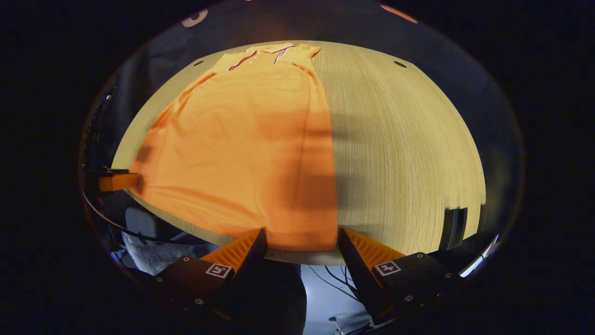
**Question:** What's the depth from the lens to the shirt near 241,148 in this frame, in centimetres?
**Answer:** approx. 16.5 cm

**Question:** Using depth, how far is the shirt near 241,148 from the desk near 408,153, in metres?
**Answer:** approx. 0.211 m

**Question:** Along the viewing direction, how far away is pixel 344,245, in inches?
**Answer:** approx. 4.7 in

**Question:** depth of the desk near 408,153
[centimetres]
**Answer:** approx. 15.6 cm

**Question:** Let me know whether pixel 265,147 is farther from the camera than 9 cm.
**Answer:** yes

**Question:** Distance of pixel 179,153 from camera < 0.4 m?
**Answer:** yes

